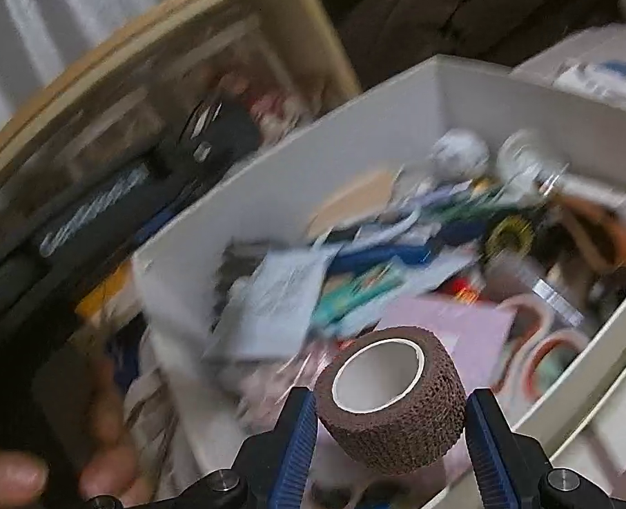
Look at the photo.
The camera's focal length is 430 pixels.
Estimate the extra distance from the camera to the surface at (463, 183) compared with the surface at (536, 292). 5.6 inches
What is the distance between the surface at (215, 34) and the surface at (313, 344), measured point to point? 18.6 inches
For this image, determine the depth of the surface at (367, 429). 4.1 inches
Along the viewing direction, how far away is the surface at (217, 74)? 24.0 inches
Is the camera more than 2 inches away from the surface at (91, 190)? Yes
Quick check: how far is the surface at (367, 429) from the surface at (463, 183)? 10.7 inches
